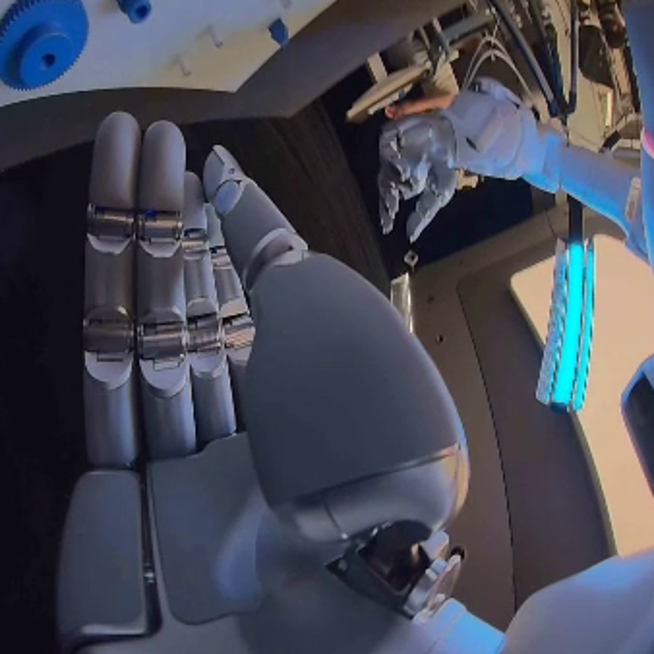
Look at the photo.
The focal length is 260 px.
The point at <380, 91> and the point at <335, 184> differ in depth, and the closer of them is the point at <380, 91>.
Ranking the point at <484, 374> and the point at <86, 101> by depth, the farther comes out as the point at <484, 374>.
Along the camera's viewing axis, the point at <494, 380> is 1.71 metres out.
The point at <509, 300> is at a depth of 2.06 metres.
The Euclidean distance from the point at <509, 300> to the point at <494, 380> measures 0.72 metres.
